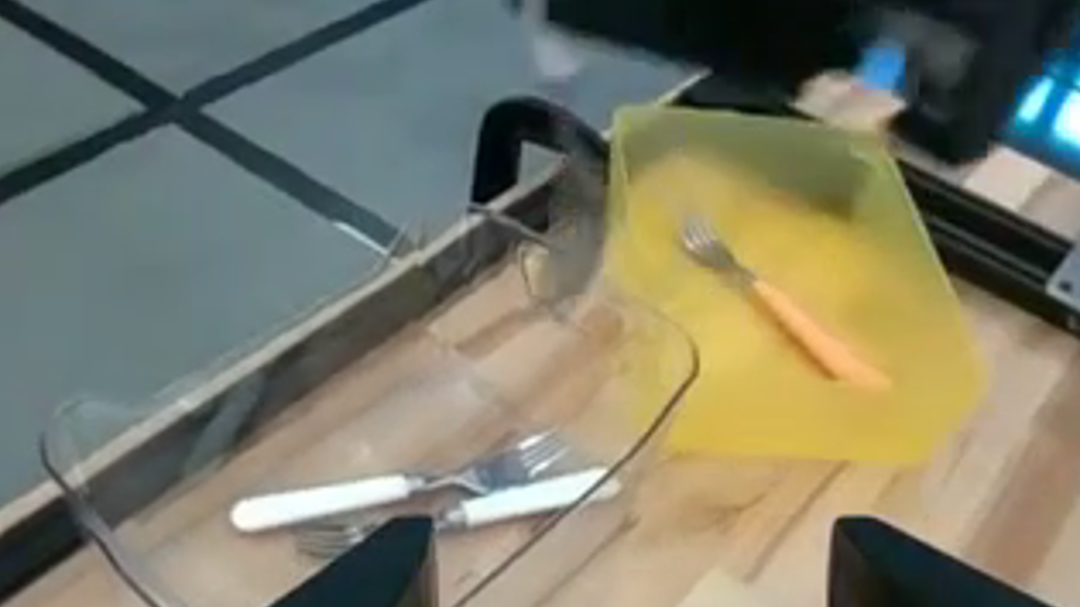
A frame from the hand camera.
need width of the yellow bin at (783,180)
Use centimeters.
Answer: The real width of the yellow bin at (783,180) is roughly 20.2 centimeters.
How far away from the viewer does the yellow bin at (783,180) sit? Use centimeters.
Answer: The yellow bin at (783,180) is at a depth of 78.4 centimeters.
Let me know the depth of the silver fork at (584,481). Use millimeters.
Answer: Along the camera's viewing axis, the silver fork at (584,481) is 578 millimeters out.
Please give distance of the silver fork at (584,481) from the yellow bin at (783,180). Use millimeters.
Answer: Going straight from the silver fork at (584,481) to the yellow bin at (783,180) covers 319 millimeters.
